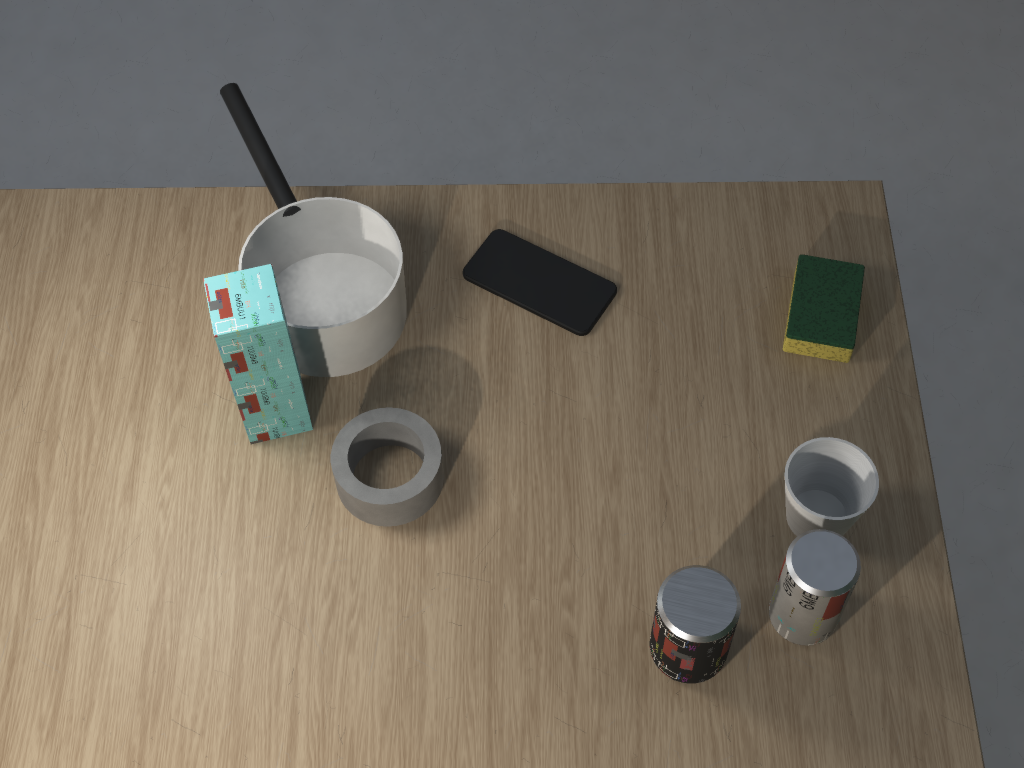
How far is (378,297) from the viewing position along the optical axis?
159.4 centimetres

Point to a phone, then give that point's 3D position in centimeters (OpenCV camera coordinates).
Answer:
(540, 282), at (3.1, -11.1, 159.7)

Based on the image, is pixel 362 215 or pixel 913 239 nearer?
pixel 362 215

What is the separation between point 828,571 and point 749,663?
5.53 inches

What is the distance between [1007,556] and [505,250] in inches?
38.70

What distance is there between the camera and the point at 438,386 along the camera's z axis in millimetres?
1537

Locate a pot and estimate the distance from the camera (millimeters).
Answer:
[325, 266], 1617 millimeters

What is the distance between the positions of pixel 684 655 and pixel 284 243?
2.073ft

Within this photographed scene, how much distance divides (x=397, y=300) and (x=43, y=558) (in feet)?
1.436

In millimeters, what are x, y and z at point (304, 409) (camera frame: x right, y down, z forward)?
(-210, 26, 1474)

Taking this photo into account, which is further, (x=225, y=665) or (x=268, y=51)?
(x=268, y=51)

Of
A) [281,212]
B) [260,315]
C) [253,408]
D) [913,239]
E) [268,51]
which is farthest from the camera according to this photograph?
[268,51]

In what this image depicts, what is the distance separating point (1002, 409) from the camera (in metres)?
2.268

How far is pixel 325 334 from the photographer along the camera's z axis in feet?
4.833

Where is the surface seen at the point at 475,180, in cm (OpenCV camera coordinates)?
(-6.3, -35.3, 252.5)

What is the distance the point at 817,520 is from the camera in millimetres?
1369

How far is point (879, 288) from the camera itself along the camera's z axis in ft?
5.237

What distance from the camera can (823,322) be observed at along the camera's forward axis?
5.033 feet

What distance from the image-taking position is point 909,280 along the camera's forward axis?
240.0cm
